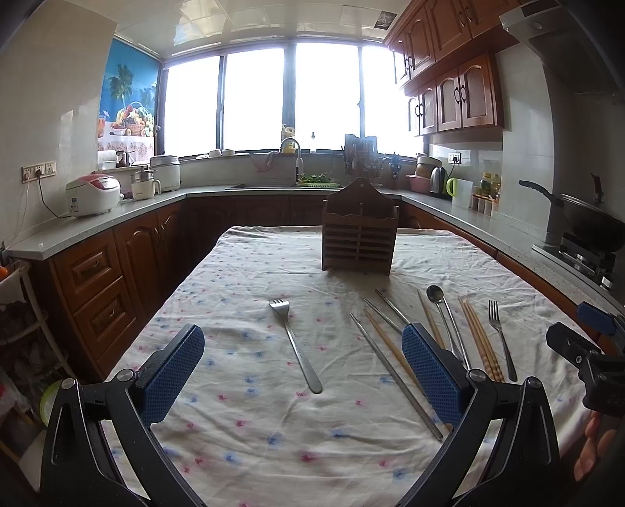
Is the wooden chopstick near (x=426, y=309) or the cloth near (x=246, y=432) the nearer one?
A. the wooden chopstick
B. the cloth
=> B
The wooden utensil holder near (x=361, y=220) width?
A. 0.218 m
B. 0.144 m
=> B
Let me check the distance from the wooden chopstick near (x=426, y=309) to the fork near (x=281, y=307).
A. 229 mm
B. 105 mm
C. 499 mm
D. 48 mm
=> A
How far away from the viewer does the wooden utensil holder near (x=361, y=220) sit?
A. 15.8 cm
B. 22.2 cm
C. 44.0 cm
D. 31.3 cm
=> C
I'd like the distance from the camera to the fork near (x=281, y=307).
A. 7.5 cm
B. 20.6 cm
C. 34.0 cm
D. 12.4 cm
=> C
